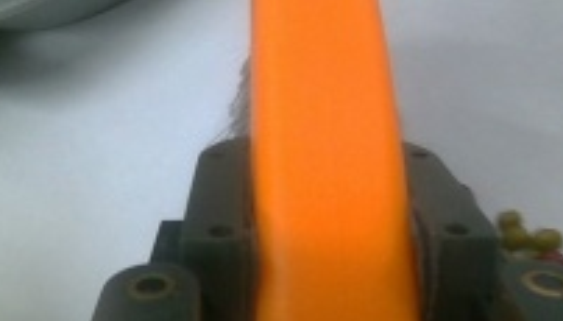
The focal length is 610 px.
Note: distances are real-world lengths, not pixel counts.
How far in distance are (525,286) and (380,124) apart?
0.092 feet

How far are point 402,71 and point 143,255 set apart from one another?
8.4 cm

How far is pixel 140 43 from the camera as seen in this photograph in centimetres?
20.3

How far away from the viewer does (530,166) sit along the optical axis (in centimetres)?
13.1

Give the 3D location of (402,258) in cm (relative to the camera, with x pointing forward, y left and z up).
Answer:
(8.0, -1.6, -1.3)

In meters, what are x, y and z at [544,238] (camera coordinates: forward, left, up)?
(0.123, -0.053, -0.016)

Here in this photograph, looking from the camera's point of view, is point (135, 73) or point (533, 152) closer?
point (533, 152)

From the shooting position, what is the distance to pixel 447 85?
0.486 feet

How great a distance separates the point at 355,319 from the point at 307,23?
40 millimetres

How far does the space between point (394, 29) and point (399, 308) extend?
102mm

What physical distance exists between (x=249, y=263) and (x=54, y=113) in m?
0.152

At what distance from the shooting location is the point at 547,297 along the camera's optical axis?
0.224ft

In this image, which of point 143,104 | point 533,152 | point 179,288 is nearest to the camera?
point 179,288

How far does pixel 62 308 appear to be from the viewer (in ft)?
0.550

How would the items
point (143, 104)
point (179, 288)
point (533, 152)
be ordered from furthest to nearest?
1. point (143, 104)
2. point (533, 152)
3. point (179, 288)

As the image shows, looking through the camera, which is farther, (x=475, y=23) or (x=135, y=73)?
(x=135, y=73)

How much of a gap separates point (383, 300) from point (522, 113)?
0.078 meters

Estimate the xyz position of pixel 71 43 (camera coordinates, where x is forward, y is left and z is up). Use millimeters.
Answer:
(219, 78, 43)

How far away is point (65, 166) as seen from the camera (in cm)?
19.2

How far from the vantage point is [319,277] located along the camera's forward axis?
7.7 cm

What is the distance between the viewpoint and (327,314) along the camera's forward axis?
0.247ft

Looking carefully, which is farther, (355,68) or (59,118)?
(59,118)

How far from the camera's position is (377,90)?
86mm
